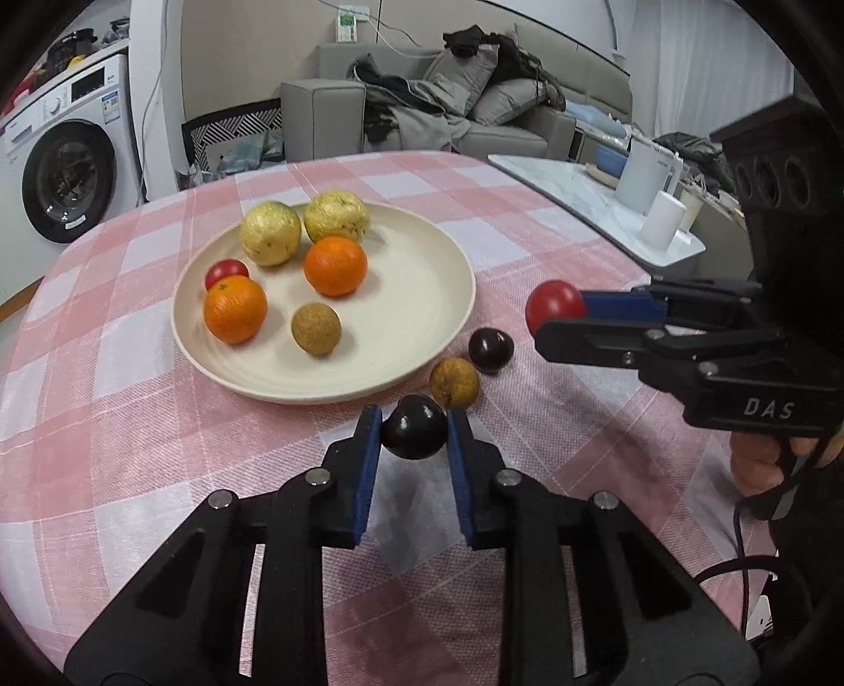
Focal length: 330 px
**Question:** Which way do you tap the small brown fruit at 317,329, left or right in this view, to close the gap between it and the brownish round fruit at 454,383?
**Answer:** Right

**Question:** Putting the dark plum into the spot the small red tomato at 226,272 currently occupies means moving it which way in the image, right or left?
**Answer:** Left

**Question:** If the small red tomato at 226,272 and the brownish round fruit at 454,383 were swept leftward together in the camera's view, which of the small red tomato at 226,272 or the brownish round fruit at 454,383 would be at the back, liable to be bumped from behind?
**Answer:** The brownish round fruit

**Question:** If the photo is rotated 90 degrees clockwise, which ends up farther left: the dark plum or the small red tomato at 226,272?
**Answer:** The dark plum

